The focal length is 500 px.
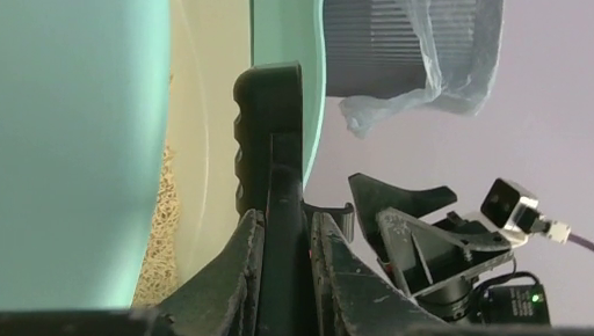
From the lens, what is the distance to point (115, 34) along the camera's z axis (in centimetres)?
13.6

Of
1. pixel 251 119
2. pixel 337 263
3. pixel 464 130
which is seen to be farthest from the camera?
pixel 464 130

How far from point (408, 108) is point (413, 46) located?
0.08m

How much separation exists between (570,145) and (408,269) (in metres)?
0.53

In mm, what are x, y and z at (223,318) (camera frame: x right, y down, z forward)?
(-11, 23, 77)

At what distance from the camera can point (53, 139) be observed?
0.14m

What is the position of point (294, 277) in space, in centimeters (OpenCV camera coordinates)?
(-0.1, 2.5, 11.5)

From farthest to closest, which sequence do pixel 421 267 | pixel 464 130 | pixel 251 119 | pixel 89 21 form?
pixel 464 130 > pixel 421 267 > pixel 251 119 > pixel 89 21

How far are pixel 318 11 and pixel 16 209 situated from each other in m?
0.29

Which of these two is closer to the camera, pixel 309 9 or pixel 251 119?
pixel 251 119

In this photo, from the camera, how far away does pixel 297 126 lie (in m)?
0.19

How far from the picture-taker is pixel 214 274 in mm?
98

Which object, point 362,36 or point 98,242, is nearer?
point 98,242

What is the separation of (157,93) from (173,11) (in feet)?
1.03

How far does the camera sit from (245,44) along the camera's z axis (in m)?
0.42

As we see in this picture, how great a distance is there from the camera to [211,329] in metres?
0.07

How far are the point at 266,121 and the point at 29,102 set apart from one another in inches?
3.17

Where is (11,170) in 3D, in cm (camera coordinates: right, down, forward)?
(-8.3, 0.1, 14.3)

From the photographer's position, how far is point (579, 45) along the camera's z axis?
78.5 centimetres

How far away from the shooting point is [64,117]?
0.14 m

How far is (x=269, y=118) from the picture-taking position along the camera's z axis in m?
0.19

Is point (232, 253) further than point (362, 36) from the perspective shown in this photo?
No

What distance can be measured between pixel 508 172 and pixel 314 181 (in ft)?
1.08
